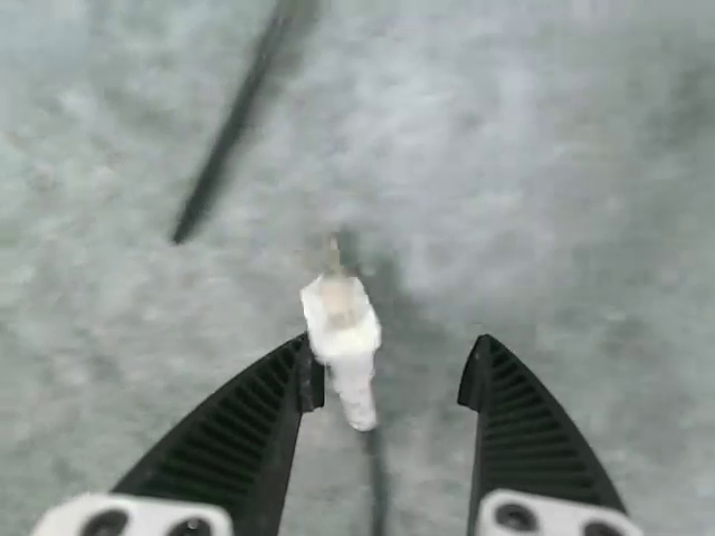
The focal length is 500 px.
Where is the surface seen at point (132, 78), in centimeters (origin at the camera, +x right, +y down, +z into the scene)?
(-4.7, -3.8, 10.0)

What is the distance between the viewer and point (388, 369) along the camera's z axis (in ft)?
0.442

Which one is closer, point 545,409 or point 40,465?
point 545,409

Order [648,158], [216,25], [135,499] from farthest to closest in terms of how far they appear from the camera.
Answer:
[648,158] > [216,25] > [135,499]

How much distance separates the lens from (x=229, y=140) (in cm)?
10.6

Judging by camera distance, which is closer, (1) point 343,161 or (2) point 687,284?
(1) point 343,161

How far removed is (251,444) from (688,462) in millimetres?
145

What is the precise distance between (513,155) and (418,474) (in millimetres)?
96

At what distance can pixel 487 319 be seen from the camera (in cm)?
13.1

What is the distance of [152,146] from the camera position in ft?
0.348

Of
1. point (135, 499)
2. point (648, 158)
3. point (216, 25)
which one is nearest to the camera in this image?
point (135, 499)

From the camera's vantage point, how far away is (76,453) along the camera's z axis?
0.449 feet

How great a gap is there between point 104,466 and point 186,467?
75mm

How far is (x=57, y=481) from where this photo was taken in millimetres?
140

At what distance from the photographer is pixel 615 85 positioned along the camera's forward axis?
0.110m

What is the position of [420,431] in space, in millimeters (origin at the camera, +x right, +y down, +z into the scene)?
(15, 47, 145)

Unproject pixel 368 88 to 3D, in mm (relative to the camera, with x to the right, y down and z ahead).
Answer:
(0, -37, 105)

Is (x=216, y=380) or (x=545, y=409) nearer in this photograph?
(x=545, y=409)

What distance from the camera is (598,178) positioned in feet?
0.388

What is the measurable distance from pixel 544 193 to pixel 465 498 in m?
0.098

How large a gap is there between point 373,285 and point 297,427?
0.123 ft

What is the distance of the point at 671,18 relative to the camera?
0.345 ft

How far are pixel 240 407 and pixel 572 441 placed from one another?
6.2cm
